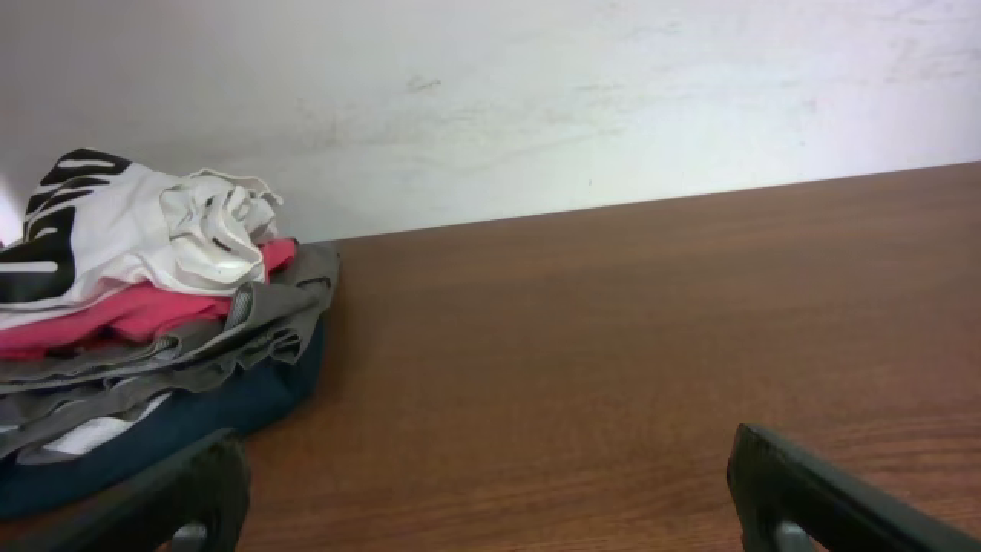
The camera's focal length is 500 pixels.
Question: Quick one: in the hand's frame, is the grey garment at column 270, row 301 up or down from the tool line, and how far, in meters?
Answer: down: 0.093

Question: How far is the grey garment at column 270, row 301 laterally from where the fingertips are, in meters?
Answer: left: 0.152

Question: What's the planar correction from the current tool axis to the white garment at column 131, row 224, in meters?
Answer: left: 0.261, down: 0.051

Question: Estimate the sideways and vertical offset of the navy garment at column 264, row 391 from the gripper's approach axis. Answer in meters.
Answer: left: 0.149, down: 0.138

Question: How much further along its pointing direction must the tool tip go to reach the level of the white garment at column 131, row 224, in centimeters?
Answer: 26.6

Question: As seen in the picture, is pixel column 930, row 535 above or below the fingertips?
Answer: Below.

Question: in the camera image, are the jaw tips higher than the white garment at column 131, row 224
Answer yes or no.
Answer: No.

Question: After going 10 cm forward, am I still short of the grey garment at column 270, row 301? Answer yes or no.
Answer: Yes.

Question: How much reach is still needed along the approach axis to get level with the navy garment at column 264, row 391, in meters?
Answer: 0.188

